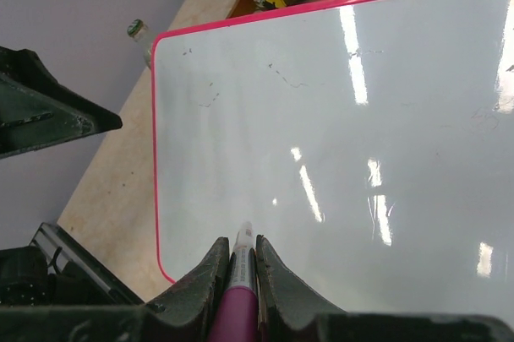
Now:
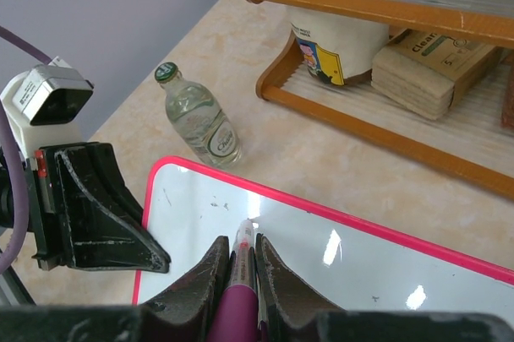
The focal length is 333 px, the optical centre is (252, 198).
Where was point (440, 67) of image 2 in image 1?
out of view
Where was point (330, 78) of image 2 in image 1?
[273, 3]
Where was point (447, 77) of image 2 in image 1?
out of view
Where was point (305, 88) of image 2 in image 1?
hidden
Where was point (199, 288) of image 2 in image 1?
on the gripper
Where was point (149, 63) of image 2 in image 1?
hidden
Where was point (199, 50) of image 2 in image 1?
hidden
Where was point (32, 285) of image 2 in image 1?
[85, 240]
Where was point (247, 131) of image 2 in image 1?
hidden
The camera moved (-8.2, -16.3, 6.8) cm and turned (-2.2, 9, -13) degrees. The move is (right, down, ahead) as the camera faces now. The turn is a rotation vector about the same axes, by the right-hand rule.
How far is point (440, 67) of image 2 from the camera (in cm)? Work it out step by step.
In image 1: out of view, so can't triangulate
Estimated depth ≈ 36.1 cm
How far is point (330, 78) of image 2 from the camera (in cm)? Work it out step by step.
In image 1: (273, 3)
Lens distortion: small
Without the rotation = (273, 3) rotated by (2.2, -9, 13) degrees = (266, -9)
Disparity in y = -9 - 78 = -87 px
Pixels from centre = -9 - 198 = -207 px
Depth = (focal length · move down - pixels from centre · move ahead) / disparity = (333 · (-16.3) - (-207) · 6.8) / (-87) = (-5427.9 - (-1407.6)) / (-87) = -4020.3 / (-87) = 46.2 cm
